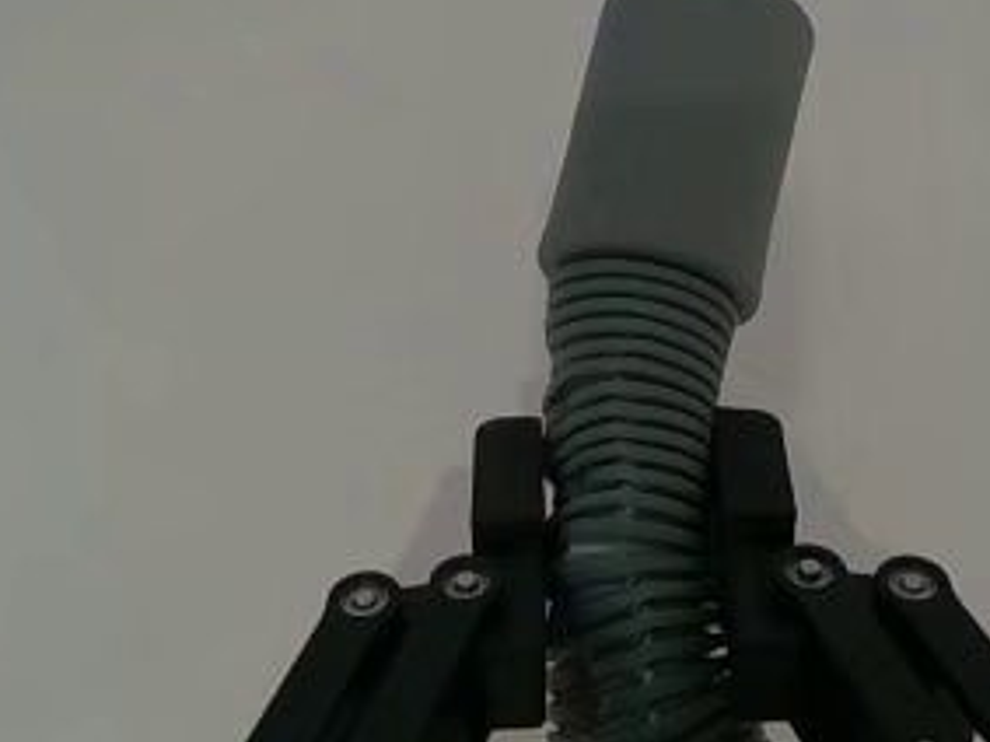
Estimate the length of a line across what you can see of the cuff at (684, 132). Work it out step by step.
Actual size ≈ 2.7 cm
Edge pixels: (578, 106), (785, 157)
Apparent size = √((785 - 578)² + (157 - 106)²) = 213 px
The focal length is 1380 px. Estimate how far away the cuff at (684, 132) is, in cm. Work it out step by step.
Distance = focal length × actual size / apparent size = 1380 × 2.7 / 213 = 17.5 cm
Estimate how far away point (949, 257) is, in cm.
27.7
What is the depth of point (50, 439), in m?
0.244
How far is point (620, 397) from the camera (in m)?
0.161
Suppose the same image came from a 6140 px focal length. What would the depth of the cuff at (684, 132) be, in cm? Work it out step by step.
Distance = focal length × actual size / apparent size = 6140 × 2.7 / 213 = 77.8 cm
